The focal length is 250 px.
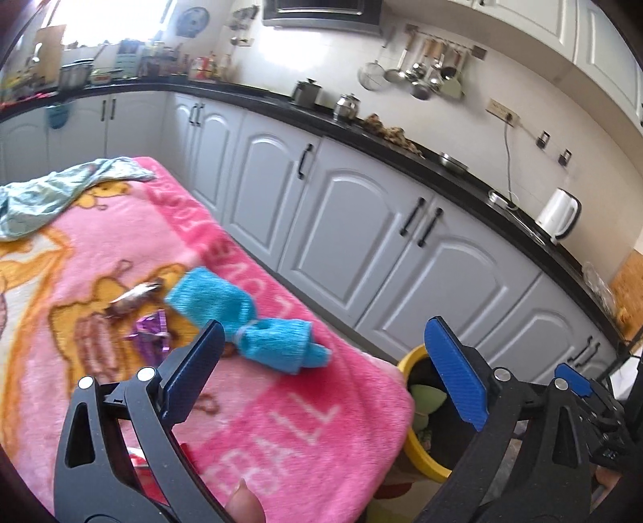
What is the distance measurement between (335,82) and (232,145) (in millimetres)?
703

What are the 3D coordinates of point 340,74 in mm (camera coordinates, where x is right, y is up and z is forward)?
(108, 1008, 1103)

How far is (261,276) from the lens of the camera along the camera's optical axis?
32.8cm

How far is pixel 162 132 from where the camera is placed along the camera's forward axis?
123.2cm

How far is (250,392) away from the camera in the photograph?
7.83 inches

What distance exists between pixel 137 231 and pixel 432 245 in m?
0.696

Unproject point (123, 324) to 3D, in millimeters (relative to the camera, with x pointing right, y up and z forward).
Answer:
(-206, -71, 189)

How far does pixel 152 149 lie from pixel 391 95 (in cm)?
149.0

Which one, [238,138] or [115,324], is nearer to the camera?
[115,324]

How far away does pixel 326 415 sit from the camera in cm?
20.2

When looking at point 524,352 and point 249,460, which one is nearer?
point 249,460

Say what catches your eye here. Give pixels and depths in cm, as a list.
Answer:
- pink blanket (282, 441): 16.9 cm
- blue cloth (257, 322): 23.2 cm
- purple wrapper (150, 328): 18.6 cm

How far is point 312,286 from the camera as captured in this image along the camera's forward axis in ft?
3.165

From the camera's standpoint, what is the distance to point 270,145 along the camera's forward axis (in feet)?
2.769

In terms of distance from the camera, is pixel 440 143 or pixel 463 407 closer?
pixel 463 407

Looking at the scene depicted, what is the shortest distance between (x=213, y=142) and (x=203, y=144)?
98mm

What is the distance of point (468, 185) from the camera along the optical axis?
35.19 inches

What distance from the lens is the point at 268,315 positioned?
0.282 meters
